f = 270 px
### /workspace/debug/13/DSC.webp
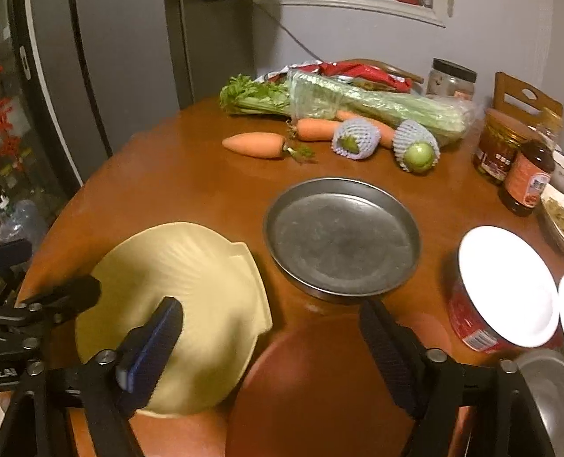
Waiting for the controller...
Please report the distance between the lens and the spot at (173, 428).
0.127 m
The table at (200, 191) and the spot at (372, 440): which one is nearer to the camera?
the spot at (372, 440)
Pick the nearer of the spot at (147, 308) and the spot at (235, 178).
the spot at (147, 308)
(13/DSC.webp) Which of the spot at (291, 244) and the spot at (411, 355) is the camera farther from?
the spot at (291, 244)
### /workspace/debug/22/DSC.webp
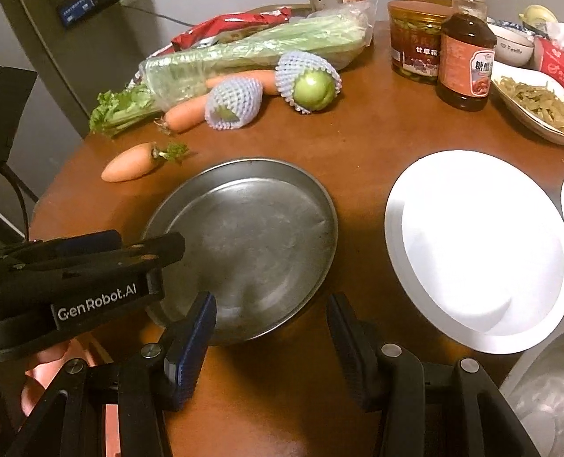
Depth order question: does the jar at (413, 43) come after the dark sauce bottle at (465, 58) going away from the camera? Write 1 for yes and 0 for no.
1
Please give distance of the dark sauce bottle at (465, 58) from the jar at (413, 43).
0.079 m
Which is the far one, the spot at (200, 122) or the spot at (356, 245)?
the spot at (200, 122)
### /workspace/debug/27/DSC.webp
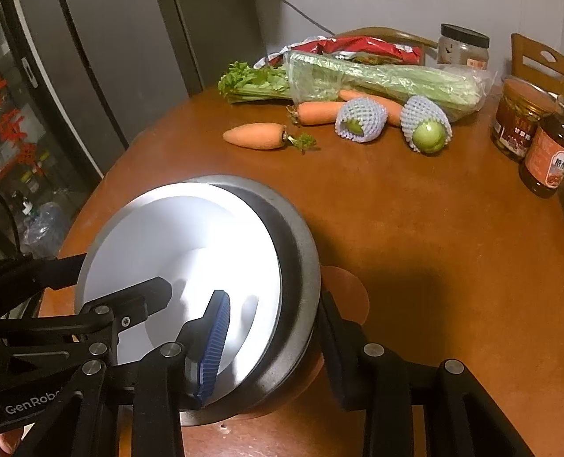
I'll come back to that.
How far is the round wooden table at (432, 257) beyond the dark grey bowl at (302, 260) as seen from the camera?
0.088 m
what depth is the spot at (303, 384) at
0.130 m
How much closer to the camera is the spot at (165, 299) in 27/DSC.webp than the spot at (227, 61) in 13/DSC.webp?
0.850 m
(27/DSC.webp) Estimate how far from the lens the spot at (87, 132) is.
1.102 m
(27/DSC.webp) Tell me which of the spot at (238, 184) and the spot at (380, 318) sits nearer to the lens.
the spot at (238, 184)
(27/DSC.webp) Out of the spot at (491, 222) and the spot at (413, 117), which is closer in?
the spot at (491, 222)
